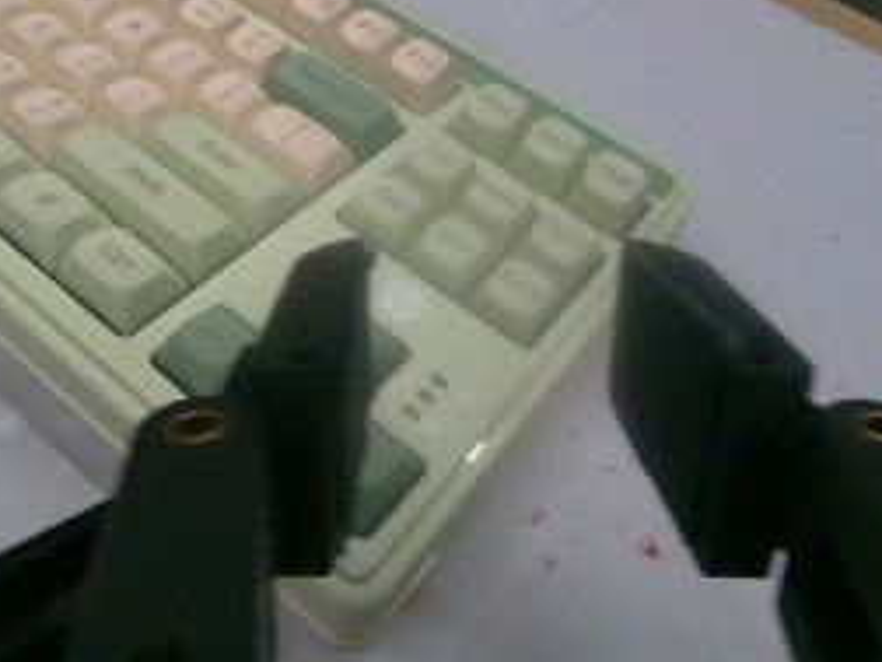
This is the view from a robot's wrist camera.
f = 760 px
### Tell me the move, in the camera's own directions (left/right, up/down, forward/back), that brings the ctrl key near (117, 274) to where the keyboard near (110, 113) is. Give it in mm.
16 mm left, 41 mm up and 33 mm forward

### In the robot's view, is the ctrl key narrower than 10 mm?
no

